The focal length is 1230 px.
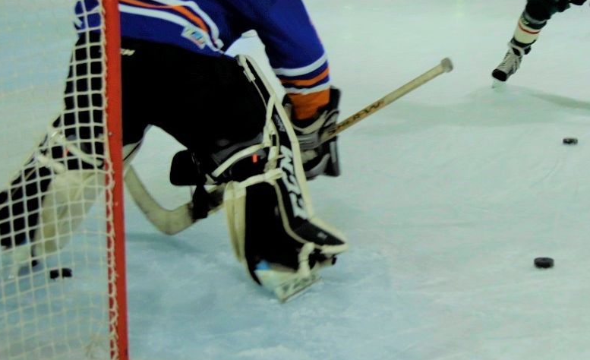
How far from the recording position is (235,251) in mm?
3283

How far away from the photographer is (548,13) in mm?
5506

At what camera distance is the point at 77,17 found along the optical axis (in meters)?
2.94

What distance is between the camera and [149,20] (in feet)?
10.1

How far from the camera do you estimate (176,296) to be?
3.34m

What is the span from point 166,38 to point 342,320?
0.83 m

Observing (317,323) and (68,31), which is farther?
(68,31)

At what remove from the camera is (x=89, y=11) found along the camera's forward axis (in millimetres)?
2807

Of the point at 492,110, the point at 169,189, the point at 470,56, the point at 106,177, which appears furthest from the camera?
the point at 470,56

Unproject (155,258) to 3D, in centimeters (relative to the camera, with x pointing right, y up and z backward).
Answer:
(-39, -22, -363)

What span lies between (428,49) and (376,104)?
300 cm

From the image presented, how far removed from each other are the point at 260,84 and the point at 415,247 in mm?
745

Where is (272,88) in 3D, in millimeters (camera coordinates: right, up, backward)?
(-60, 247, -3347)

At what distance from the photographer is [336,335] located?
3.05 metres

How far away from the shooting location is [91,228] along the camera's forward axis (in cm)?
367

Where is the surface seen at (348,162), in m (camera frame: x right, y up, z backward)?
(0.20, 0.07, -4.57)

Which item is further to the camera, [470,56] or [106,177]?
[470,56]

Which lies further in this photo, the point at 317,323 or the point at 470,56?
the point at 470,56

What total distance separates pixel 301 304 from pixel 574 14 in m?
5.16

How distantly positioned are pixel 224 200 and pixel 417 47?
3695 millimetres

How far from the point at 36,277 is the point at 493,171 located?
5.67 ft

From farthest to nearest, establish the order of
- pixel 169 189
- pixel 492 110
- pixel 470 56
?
pixel 470 56
pixel 492 110
pixel 169 189

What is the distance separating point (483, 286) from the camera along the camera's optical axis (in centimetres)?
333
